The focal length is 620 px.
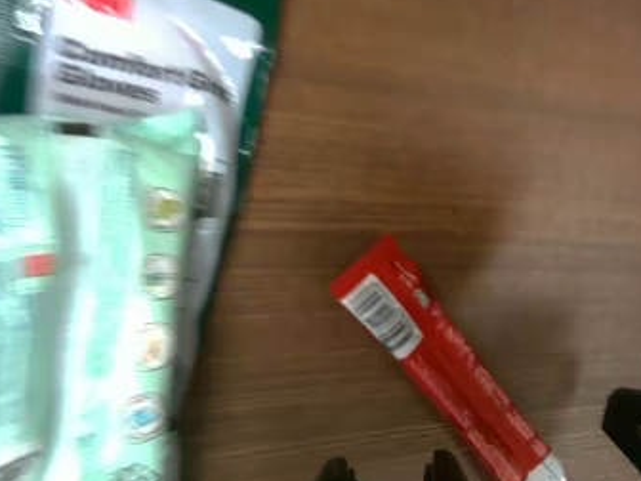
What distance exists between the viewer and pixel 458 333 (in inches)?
9.54

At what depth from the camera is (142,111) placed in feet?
0.639

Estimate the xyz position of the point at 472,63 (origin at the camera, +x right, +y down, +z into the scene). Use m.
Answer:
(0.061, -0.071, 0.246)

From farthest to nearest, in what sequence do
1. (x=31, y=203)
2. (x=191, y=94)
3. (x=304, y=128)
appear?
(x=304, y=128), (x=191, y=94), (x=31, y=203)

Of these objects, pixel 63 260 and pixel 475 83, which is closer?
pixel 63 260

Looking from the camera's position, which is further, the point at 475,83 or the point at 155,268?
the point at 475,83

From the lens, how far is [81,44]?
0.610 feet

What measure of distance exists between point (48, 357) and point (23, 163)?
48mm

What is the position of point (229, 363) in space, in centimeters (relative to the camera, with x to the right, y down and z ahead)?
(-3.1, 4.3, 22.0)

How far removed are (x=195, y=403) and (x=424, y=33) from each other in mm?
160

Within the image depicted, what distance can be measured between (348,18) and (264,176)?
65 mm

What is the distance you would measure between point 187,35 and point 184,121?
26 millimetres

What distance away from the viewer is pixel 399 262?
23.5 centimetres

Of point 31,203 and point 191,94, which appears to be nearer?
point 31,203

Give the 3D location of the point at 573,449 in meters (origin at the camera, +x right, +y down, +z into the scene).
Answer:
(0.121, 0.100, 0.279)

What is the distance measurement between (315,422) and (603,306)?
0.148 meters

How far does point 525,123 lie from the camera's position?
0.842ft

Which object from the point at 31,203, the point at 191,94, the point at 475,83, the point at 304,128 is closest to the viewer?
the point at 31,203

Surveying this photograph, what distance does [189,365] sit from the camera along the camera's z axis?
20.4cm

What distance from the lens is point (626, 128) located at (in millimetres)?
277

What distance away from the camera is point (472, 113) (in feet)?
0.812

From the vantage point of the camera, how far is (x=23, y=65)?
0.599 feet

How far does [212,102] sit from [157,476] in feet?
0.366
